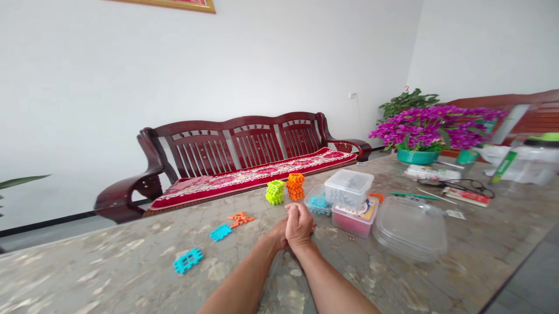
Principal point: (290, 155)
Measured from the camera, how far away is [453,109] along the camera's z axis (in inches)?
20.32

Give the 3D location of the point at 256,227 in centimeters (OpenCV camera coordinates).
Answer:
(-10.6, 30.4, 43.5)

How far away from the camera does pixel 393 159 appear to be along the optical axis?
88.3 cm

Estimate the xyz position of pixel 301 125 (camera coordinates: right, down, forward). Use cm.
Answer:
(12.5, -44.1, 155.3)

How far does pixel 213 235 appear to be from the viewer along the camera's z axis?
41.4 centimetres

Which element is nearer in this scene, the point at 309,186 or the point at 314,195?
the point at 314,195

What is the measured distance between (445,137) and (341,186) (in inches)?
22.12

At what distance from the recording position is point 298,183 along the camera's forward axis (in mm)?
540

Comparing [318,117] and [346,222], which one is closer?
[346,222]

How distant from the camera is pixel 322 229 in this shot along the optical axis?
1.319 ft

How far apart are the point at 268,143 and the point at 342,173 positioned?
1118mm

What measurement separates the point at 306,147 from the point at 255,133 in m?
0.59

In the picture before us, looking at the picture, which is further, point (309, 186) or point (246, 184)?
point (246, 184)

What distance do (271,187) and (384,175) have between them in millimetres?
565

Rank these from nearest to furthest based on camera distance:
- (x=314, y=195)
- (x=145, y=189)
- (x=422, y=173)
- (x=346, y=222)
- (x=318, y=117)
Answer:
(x=346, y=222), (x=314, y=195), (x=422, y=173), (x=145, y=189), (x=318, y=117)

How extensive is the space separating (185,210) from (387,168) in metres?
1.00

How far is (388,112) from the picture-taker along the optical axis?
1.99 metres

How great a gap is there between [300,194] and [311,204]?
10.7cm

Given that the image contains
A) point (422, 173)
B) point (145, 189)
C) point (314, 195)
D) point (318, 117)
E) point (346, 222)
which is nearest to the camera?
point (346, 222)

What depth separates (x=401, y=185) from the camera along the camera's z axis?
591 millimetres

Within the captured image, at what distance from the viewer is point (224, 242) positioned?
1.286 ft

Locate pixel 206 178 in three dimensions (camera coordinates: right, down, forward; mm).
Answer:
(-724, 271, 1190)

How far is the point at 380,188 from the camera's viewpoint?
1.917 ft
